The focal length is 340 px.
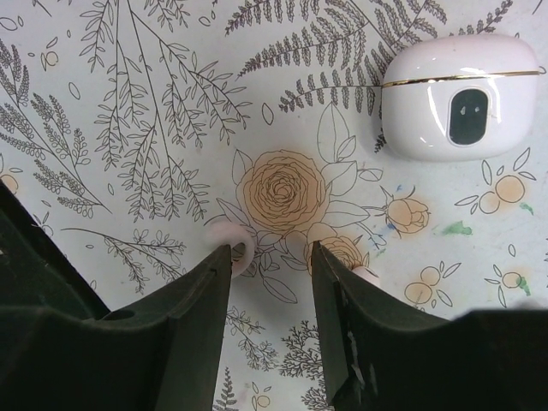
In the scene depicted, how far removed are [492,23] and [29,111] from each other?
205 mm

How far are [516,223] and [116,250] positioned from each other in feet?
0.623

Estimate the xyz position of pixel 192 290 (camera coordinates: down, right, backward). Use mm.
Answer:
(22, -22, -91)

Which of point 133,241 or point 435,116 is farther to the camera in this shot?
point 133,241

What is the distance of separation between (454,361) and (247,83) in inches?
5.22

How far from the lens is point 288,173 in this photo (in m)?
0.152

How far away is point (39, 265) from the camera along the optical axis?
18.2 cm

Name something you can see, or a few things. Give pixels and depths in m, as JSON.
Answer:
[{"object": "closed white case-like pod", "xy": [463, 97], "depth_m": 0.116}]

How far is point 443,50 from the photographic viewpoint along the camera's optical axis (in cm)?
11.5

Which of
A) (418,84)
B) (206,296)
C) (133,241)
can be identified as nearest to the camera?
(206,296)

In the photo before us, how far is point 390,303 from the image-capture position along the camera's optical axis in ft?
0.273

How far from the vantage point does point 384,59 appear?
0.137m

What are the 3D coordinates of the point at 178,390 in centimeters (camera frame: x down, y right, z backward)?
(3.8, -2.0, -7.0)

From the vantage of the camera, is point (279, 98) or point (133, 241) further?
point (133, 241)

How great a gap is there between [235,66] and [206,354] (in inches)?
4.46

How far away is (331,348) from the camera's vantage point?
9.7cm

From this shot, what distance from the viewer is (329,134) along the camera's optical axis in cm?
14.7

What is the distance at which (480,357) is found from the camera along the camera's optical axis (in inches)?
1.31
